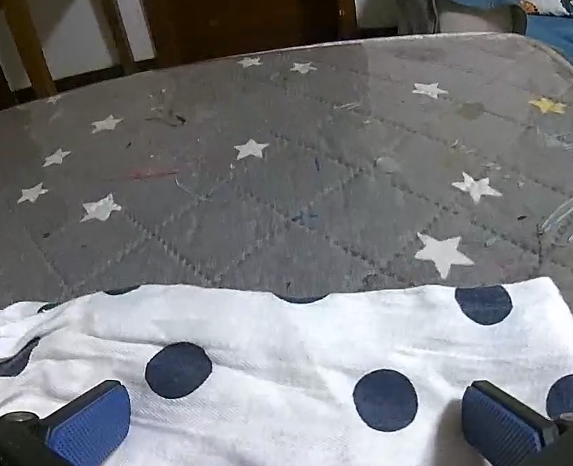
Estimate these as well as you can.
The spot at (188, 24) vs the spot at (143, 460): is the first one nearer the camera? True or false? False
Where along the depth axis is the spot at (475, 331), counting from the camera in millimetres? Approximately 140 millimetres
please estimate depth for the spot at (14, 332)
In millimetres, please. Approximately 149 millimetres
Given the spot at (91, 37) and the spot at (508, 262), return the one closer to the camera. The spot at (508, 262)
